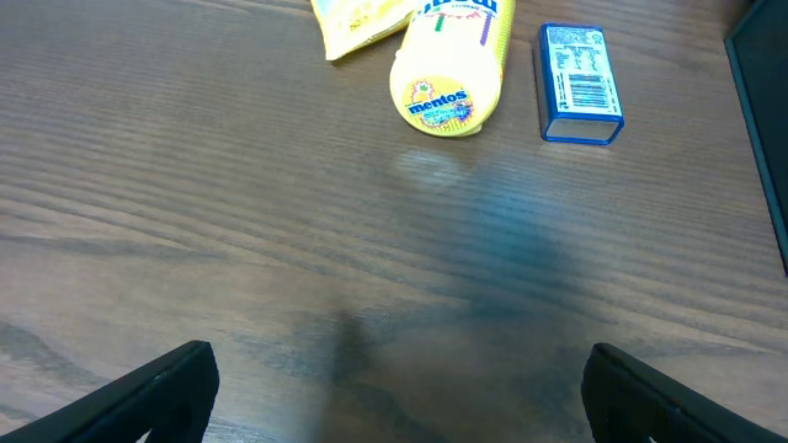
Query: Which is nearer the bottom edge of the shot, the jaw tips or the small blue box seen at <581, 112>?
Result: the jaw tips
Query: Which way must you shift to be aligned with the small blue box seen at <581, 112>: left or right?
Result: right
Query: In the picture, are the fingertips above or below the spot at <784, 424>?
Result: above
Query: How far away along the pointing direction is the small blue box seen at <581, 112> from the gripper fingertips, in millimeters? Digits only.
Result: 144
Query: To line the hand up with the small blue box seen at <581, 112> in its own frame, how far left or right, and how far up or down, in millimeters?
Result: right 98, up 32
